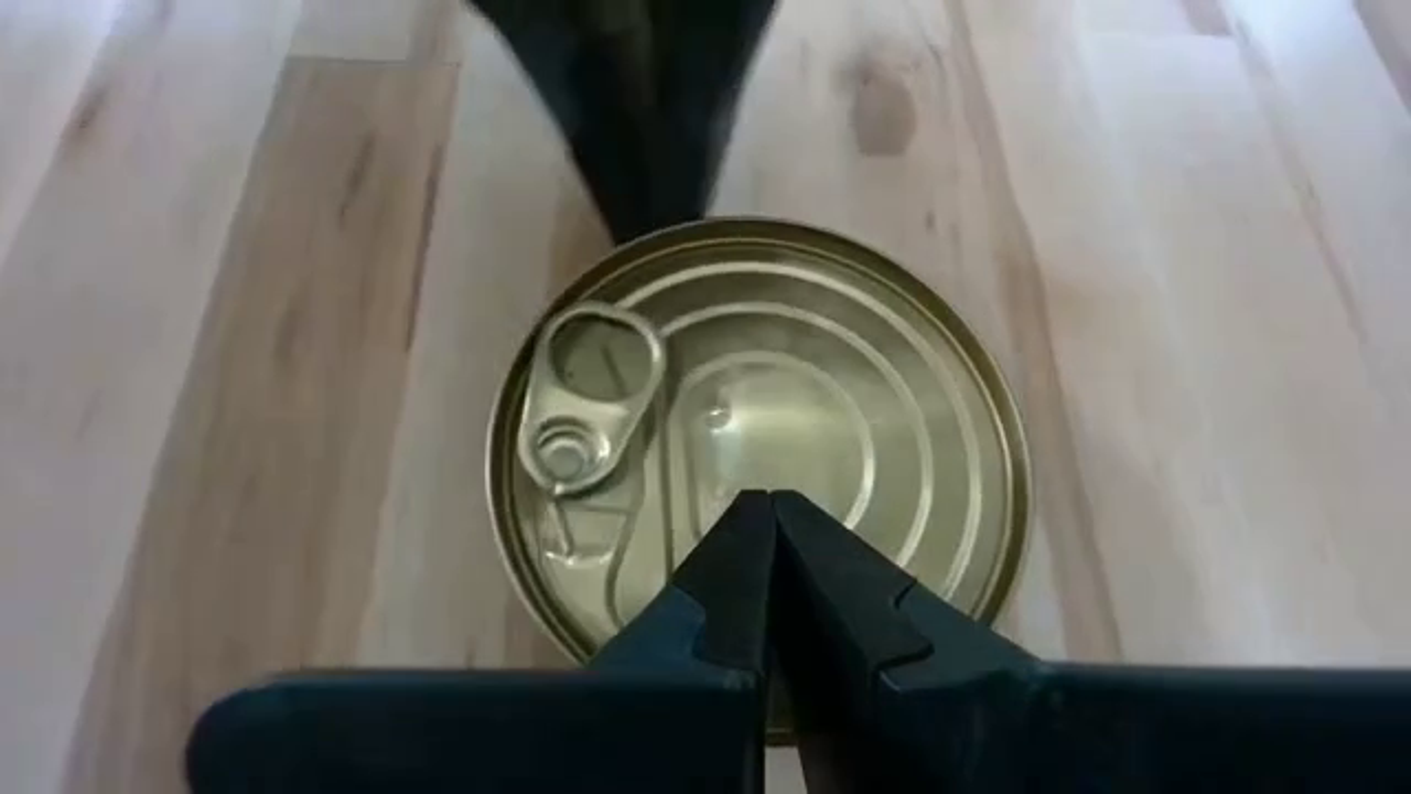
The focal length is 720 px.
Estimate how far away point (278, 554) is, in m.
0.13
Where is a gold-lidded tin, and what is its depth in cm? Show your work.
Position in the image: (834, 398)
Endpoints: (487, 454), (1014, 403)
Size in pixels = sqrt((1014 - 487)**2 + (454 - 403)**2) = 529 px
Physical size ~ 9.1 cm
Depth = focal length * physical size / size in pixels = 720 * 9.1 / 529 = 12.4 cm
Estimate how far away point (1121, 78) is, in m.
0.20
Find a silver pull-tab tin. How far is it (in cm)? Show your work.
Position in the image: (576, 426)
Endpoints: (538, 482), (624, 310)
Size in pixels = sqrt((624 - 538)**2 + (482 - 310)**2) = 192 px
Physical size ~ 3.1 cm
Depth = focal length * physical size / size in pixels = 720 * 3.1 / 192 = 11.6 cm
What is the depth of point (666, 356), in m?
0.12
